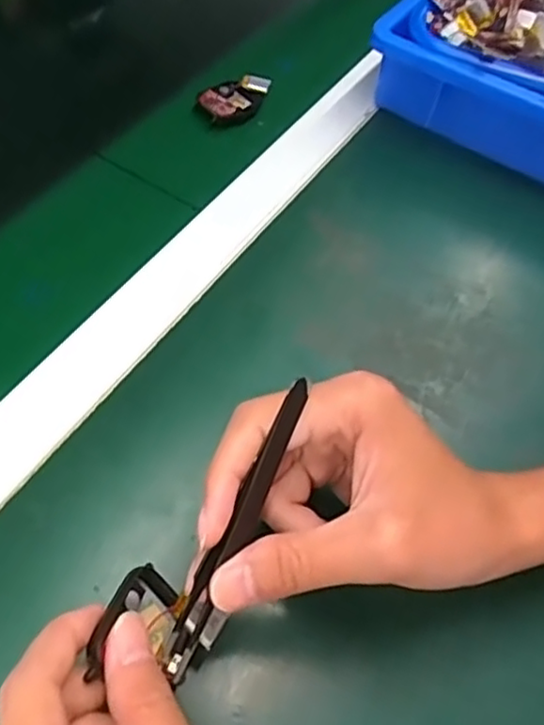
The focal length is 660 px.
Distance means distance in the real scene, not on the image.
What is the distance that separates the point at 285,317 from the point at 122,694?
0.22 m

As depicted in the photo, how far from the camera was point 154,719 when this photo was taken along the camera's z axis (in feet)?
0.71

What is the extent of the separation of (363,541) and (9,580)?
0.16m

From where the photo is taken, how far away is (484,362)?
388 millimetres

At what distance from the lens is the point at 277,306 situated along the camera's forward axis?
0.38 m

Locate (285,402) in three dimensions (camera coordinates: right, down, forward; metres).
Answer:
(0.004, 0.015, 0.253)

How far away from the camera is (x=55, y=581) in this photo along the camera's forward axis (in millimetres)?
291

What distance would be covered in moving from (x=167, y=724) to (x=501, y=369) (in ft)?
0.86

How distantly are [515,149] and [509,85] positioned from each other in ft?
0.16

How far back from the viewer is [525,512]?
274mm

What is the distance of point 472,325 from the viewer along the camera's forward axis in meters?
0.40

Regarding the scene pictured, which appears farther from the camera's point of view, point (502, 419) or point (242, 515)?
point (502, 419)

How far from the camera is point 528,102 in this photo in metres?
0.44

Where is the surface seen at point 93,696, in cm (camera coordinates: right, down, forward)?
(-6.2, 11.5, 23.3)

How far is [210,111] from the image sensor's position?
488mm

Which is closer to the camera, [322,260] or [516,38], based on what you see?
[322,260]

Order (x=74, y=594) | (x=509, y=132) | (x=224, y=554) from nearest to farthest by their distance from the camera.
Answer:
(x=224, y=554)
(x=74, y=594)
(x=509, y=132)

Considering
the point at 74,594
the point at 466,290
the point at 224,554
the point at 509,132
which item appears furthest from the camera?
the point at 509,132

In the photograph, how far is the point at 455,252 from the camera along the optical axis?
44.7 cm

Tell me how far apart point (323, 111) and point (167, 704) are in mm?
419

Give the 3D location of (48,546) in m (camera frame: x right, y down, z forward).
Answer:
(-0.102, 0.083, 0.299)

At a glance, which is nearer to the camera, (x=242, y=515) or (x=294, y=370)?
(x=242, y=515)

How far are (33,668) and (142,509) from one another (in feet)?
0.37
